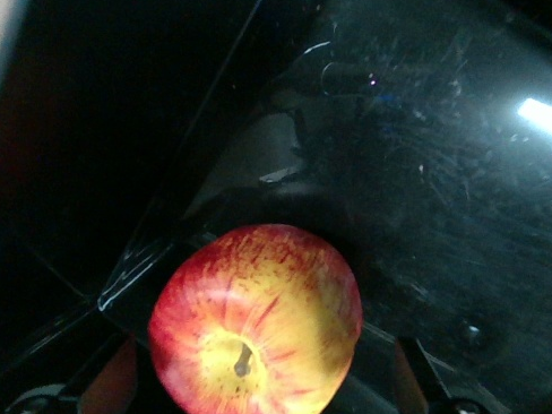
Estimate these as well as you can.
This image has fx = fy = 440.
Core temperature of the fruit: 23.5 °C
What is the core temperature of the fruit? 23.5 °C
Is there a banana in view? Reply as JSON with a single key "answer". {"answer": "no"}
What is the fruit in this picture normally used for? Eating
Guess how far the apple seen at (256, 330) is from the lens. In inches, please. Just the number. 5.2
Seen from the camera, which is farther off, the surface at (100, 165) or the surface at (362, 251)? surface at (362, 251)
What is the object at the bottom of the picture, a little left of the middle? A red and yellow apple
